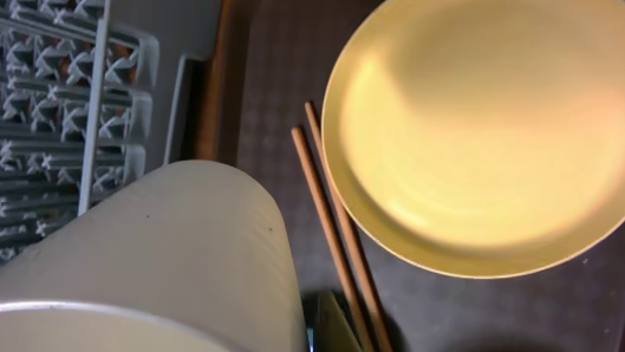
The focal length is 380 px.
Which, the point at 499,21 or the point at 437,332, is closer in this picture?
the point at 499,21

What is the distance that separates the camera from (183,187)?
0.335 ft

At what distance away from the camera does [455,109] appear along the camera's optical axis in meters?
0.248

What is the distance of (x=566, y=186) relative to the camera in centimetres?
22.5

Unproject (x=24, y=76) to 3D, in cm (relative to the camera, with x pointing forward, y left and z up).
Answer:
(39.8, 30.7, 10.6)

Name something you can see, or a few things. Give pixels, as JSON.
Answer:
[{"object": "cup", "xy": [128, 306]}]

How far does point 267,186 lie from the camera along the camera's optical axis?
306 millimetres

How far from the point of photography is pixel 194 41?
30.3 cm

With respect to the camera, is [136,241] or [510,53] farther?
[510,53]

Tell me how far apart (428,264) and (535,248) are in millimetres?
62

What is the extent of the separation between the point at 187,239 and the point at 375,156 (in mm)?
206

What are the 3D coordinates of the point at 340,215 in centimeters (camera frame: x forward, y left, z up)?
(27.9, -2.0, -2.9)

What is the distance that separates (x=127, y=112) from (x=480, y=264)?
0.856 ft

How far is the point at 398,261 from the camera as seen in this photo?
0.268 metres

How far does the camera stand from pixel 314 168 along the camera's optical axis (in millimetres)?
288

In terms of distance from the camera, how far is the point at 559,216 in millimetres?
226

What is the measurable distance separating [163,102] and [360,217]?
0.173 m

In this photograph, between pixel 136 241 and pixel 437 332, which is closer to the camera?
pixel 136 241
